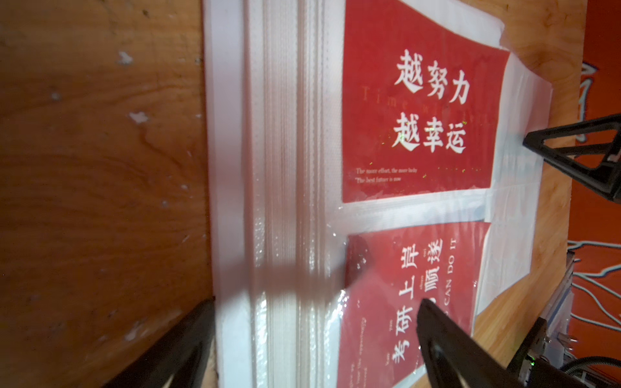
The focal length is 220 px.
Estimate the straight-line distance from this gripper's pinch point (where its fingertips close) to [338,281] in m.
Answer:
0.029

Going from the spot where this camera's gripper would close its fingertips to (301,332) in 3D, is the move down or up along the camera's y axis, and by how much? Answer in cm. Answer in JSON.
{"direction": "down", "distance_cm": 2.0}

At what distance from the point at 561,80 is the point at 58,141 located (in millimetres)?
473

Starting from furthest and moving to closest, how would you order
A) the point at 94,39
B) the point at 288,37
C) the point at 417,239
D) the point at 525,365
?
the point at 525,365 → the point at 417,239 → the point at 288,37 → the point at 94,39

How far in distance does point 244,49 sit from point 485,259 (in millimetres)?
252

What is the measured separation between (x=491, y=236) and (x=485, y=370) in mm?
191

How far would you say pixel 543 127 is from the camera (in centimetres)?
25.8

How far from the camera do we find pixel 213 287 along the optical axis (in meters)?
0.090

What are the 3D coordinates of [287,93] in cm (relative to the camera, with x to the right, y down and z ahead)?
(-1.0, -3.7, 8.9)

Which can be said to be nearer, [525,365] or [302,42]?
[302,42]

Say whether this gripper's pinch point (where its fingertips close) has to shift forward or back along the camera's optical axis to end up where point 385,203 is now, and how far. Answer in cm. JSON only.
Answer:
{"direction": "forward", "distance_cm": 2.2}

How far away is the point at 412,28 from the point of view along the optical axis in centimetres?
11.0

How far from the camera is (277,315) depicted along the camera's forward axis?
106 millimetres

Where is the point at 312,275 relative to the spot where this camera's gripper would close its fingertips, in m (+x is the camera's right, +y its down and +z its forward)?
(0.001, -0.010, 0.015)

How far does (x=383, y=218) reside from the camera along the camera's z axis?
11.9 centimetres

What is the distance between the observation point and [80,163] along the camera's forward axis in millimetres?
67

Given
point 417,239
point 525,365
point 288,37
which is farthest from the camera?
point 525,365

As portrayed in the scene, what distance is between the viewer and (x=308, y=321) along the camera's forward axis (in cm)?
11.5

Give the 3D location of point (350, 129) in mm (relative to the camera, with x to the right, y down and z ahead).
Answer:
(18, -26, 100)

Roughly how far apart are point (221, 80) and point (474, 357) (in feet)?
0.392

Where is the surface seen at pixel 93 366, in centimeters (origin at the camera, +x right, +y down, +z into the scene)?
(-7.5, 5.7, 7.4)

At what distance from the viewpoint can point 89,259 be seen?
0.232ft

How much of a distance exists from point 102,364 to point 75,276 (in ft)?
0.105

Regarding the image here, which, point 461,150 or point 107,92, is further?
point 461,150

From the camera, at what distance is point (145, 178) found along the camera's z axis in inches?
2.96

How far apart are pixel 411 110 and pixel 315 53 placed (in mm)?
59

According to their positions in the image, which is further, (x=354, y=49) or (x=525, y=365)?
(x=525, y=365)
